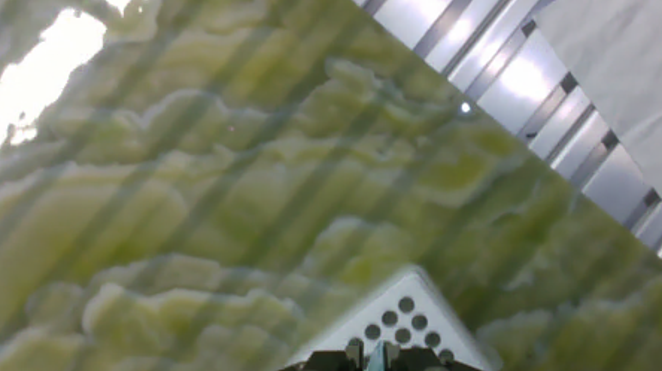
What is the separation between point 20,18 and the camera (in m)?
0.401

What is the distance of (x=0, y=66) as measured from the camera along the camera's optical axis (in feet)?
1.313

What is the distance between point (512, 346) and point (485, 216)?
75 millimetres

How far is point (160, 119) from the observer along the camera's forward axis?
39.5 centimetres

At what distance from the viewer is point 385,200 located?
386 mm

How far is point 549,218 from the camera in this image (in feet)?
1.250

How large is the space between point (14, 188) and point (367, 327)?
218 mm

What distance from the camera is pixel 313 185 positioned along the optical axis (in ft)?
1.275

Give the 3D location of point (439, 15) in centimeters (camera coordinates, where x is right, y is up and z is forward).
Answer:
(6.3, 10.0, 39.0)

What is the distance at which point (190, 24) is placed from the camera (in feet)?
1.299

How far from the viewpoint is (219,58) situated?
15.52 inches

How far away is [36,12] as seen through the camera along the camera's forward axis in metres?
0.401

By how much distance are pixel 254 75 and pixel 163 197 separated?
87mm

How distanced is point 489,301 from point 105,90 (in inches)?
9.88

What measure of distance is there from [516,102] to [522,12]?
0.174ft

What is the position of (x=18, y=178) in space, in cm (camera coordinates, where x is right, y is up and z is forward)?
(-17.5, 0.4, 39.7)

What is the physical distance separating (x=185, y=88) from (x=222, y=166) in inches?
1.95

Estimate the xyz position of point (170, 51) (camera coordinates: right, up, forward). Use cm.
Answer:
(-9.2, 7.7, 39.6)
